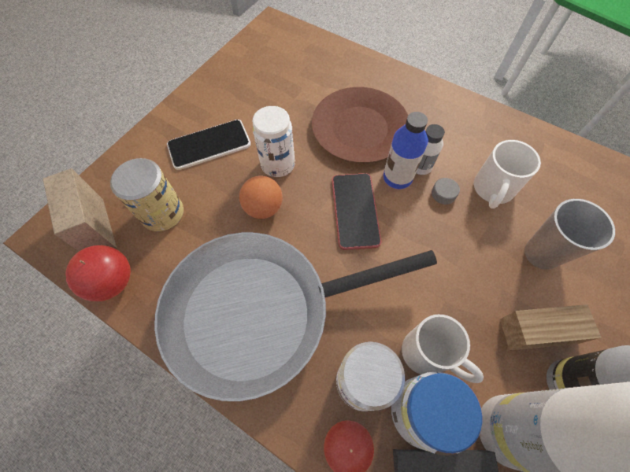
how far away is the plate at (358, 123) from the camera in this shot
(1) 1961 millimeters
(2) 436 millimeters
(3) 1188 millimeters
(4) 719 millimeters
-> (4) 719 millimeters
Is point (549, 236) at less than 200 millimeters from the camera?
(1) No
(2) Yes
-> (1) No
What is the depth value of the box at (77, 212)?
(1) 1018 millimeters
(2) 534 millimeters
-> (2) 534 millimeters
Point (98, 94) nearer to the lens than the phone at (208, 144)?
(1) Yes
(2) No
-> (2) No
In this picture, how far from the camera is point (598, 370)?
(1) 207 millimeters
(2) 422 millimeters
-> (2) 422 millimeters
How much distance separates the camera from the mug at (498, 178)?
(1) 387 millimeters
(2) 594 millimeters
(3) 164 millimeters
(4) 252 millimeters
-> (2) 594 millimeters
